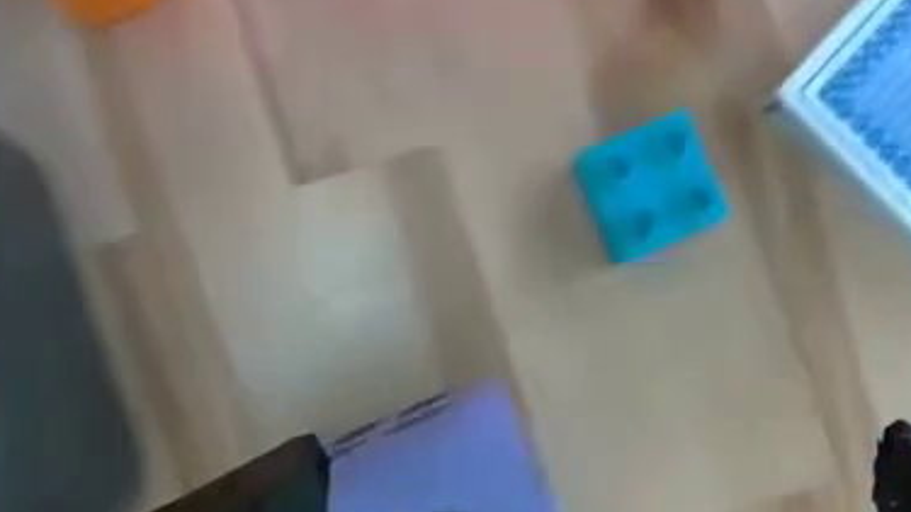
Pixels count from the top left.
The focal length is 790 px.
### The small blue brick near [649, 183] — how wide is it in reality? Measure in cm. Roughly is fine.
That'd be about 3 cm.

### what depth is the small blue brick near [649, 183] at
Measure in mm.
It's roughly 208 mm from the lens.

